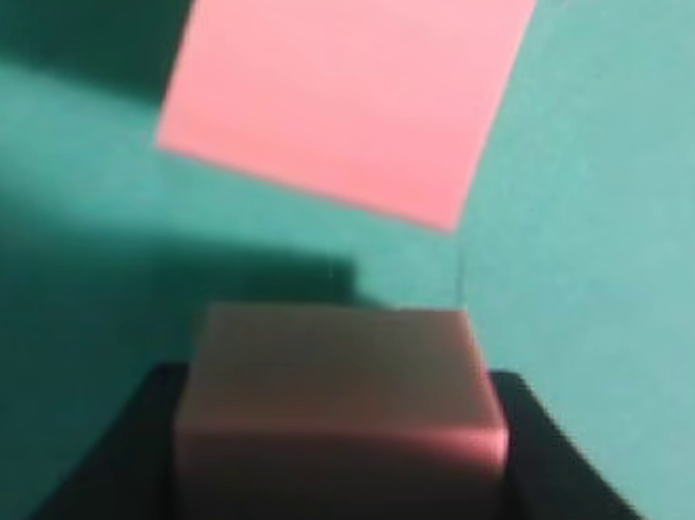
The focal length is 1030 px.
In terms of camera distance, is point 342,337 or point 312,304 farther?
point 312,304

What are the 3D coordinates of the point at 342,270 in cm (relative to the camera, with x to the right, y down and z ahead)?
(-0.1, 0.1, 13.3)

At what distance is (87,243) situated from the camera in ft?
0.423

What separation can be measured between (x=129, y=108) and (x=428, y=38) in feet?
0.148

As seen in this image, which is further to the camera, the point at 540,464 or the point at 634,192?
the point at 634,192

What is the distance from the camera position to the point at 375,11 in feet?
0.308

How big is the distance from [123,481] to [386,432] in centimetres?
2.4

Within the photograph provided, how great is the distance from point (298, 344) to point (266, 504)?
0.062ft

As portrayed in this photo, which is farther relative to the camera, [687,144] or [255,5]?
[687,144]

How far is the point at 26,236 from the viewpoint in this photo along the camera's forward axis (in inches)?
5.04

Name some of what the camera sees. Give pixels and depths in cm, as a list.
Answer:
- cube (338, 398): 10.0 cm

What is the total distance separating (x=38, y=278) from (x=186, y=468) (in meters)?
0.044

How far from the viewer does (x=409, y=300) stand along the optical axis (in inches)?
5.33

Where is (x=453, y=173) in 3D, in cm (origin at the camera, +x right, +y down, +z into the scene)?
(1.0, -0.8, 9.9)

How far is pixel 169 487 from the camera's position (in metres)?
0.101

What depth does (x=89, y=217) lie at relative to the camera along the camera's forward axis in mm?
128

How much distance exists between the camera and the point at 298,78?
9.5cm

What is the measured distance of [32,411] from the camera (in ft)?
0.444
